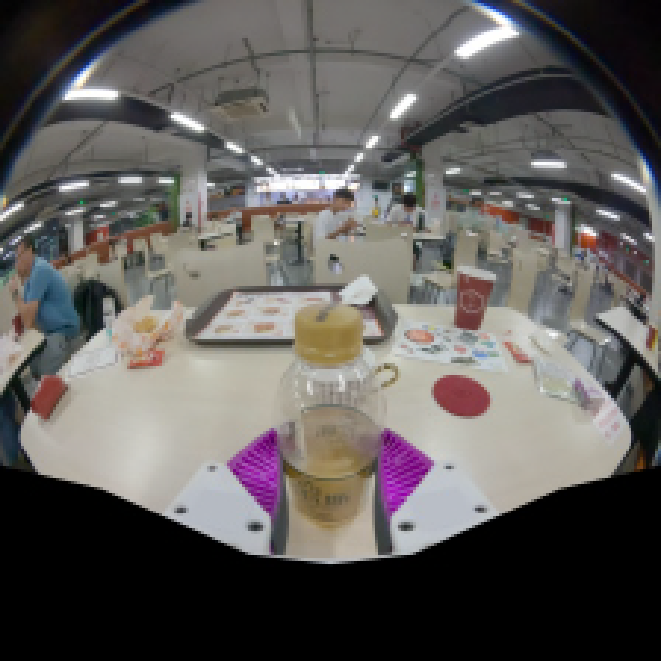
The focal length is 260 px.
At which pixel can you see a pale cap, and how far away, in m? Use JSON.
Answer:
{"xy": [329, 334], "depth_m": 0.093}

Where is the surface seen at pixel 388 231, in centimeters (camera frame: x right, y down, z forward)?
(39.1, -68.2, 168.7)

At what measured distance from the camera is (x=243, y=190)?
21.045 feet

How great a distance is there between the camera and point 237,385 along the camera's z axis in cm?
34.4

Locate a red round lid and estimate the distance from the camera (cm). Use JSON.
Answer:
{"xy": [461, 393], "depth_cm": 32.5}

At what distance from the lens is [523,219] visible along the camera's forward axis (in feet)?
18.62

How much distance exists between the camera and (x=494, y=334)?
0.48 meters

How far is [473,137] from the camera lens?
389.7 cm

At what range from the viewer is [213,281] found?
0.81 meters

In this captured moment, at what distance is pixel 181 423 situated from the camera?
26.6 cm

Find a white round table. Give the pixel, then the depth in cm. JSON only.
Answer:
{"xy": [178, 414], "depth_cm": 27.9}

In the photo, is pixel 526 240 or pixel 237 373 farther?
pixel 526 240

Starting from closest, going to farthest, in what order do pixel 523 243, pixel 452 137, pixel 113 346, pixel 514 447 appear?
pixel 514 447, pixel 113 346, pixel 523 243, pixel 452 137

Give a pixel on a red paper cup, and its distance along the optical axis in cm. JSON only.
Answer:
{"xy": [473, 296], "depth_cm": 46.5}

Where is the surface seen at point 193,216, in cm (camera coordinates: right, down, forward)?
(-356.4, -288.0, 545.8)

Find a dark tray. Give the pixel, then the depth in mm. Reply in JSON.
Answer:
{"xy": [252, 317], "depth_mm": 541}

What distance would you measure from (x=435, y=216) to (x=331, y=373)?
23.675 ft

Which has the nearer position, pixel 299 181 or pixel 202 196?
pixel 202 196

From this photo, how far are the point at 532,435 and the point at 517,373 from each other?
0.15m

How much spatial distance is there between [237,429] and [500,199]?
8785mm

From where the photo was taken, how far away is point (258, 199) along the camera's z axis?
6.58 m

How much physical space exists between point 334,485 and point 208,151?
7553 mm
